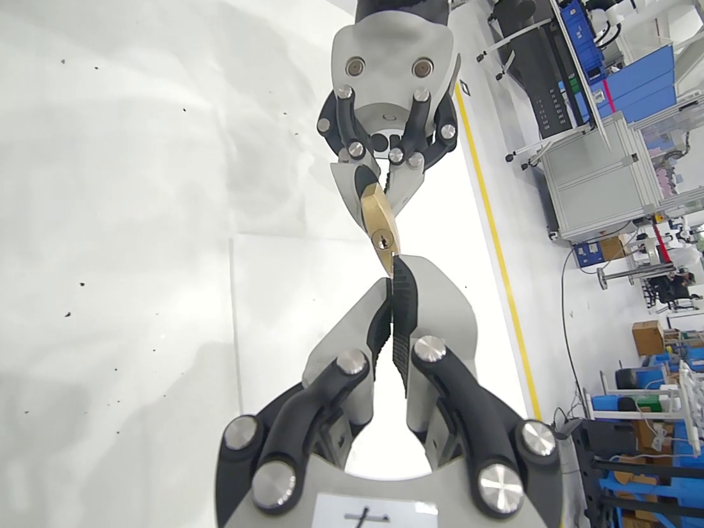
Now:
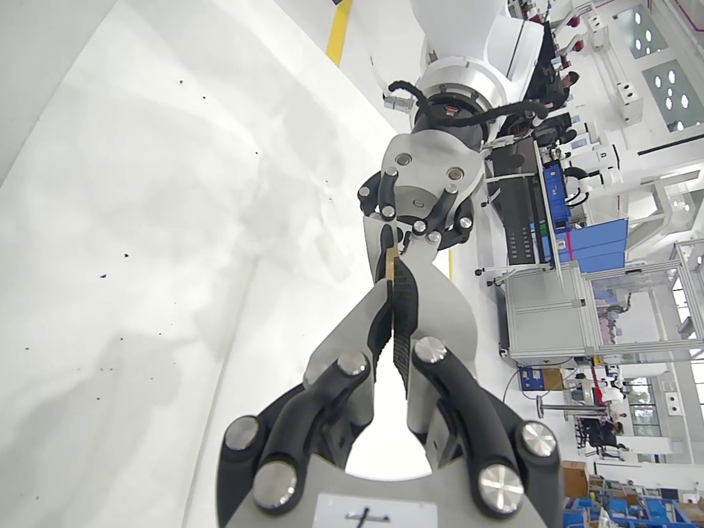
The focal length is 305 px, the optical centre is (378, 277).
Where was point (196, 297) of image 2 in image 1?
[179, 300]
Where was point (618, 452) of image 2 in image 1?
[691, 302]
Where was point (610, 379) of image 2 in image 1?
[675, 232]
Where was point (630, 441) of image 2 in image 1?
[703, 289]
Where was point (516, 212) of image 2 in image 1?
[538, 73]
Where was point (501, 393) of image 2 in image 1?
[558, 278]
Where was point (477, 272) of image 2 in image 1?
[507, 158]
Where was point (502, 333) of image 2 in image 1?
[548, 216]
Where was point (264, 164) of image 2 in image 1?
[202, 119]
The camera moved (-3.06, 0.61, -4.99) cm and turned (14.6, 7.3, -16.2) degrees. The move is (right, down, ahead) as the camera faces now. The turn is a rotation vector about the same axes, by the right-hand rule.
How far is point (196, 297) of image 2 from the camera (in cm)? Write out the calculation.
Same point in image 1: (179, 300)
Lens distortion: too large to triangulate
Estimated depth ~ 24.0 cm
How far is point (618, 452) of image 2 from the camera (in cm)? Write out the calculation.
Same point in image 1: (691, 302)
Lens distortion: too large to triangulate
Estimated depth ~ 565.7 cm
